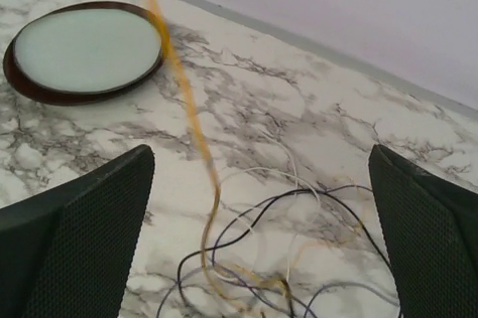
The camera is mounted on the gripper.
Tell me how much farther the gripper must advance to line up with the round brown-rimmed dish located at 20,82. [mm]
240
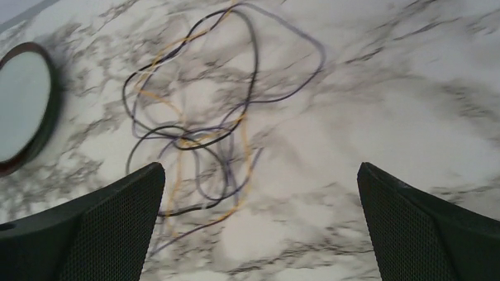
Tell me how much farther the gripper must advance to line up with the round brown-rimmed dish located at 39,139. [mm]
181
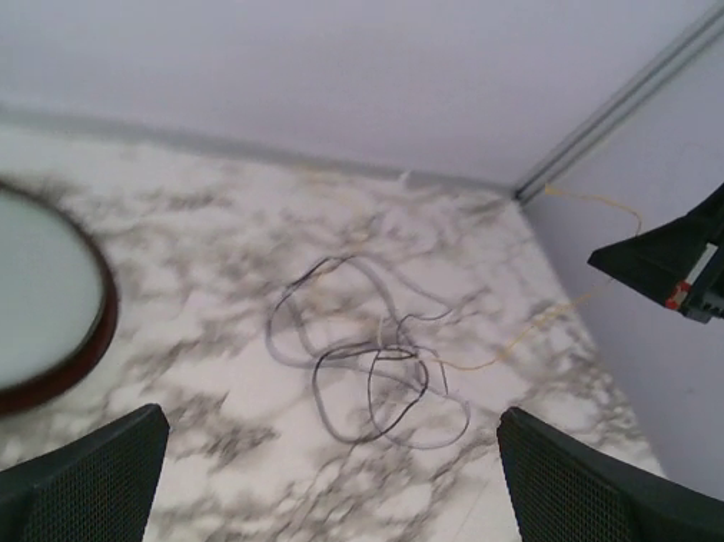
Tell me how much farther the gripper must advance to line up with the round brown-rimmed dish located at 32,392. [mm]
130
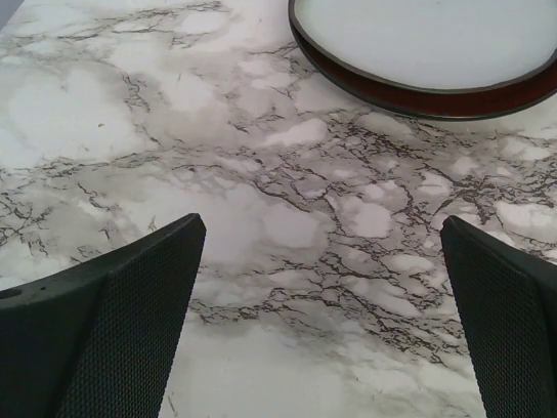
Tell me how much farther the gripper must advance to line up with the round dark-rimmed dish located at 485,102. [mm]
97
